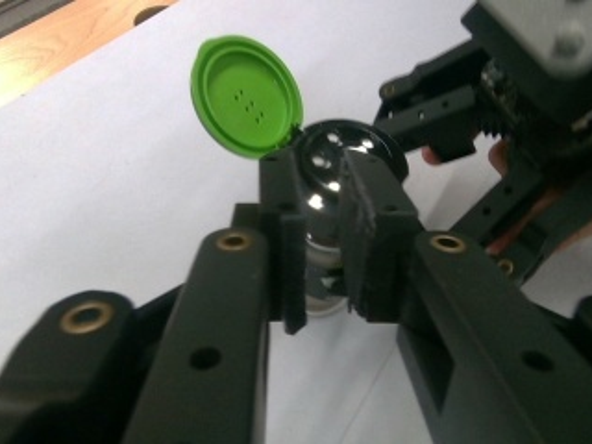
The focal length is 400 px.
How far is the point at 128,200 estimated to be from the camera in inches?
9.34

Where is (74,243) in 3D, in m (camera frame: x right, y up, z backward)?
(-0.123, -0.012, -0.221)

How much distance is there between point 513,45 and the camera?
0.110 m

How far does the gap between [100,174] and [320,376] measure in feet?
0.576

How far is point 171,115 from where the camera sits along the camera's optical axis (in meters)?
0.275

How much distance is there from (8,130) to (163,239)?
135mm

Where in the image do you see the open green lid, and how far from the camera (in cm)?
(246,95), 14.2 cm

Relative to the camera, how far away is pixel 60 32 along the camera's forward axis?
34.1 cm

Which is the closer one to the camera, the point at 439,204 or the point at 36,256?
the point at 36,256

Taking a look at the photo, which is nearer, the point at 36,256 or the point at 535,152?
the point at 535,152

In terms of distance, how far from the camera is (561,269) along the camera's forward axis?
0.234 m

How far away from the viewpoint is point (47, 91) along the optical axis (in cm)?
27.7

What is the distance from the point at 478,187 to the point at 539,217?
0.448 ft

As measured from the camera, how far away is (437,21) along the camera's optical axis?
357mm

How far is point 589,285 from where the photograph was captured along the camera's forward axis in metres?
0.230

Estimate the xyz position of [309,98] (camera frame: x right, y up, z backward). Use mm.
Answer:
(10, 90, -294)

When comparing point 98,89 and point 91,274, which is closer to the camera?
point 91,274

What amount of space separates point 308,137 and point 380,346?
121 mm
